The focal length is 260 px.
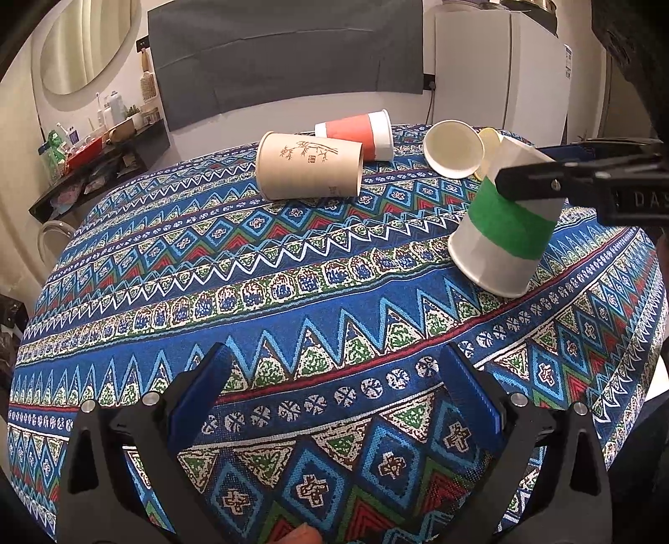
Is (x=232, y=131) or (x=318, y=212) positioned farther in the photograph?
(x=232, y=131)

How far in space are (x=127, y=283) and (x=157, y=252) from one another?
0.04 meters

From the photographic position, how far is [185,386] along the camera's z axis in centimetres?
7.2

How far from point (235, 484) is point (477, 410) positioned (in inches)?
4.26

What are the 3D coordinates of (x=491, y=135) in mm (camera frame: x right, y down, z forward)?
(191, -167, 238)

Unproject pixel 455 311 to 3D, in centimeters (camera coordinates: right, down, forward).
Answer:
(7.6, 2.3, 14.7)

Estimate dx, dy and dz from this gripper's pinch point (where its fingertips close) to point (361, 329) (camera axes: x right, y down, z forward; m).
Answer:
(0.016, -0.003, 0.013)

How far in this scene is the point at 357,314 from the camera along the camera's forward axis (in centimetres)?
15.1

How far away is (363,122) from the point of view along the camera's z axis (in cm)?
26.5

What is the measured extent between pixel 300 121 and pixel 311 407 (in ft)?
3.60

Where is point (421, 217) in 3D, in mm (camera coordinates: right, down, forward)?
(79, -50, 219)

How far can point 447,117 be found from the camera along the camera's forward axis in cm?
96.6

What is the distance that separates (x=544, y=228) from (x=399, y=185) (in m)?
0.17

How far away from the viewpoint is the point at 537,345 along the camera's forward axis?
12.2cm

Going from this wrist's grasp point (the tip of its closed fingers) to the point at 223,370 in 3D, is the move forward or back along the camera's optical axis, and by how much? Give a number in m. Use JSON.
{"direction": "back", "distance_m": 0.030}

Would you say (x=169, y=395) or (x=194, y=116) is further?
(x=194, y=116)

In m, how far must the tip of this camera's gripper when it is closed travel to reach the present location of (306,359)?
0.02

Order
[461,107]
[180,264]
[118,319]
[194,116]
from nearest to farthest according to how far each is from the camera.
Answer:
[118,319] < [180,264] < [194,116] < [461,107]

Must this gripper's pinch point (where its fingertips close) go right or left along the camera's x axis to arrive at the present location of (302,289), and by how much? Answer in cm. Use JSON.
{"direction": "left", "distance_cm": 2.0}

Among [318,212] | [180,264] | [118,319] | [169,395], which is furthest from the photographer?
[318,212]

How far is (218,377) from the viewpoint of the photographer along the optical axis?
95 millimetres

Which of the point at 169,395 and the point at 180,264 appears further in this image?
the point at 180,264

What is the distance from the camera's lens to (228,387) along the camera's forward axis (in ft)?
0.39

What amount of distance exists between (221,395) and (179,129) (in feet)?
3.63

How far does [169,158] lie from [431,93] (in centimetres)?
125.4

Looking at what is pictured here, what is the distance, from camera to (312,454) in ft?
0.31

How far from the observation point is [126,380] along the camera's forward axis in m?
0.12
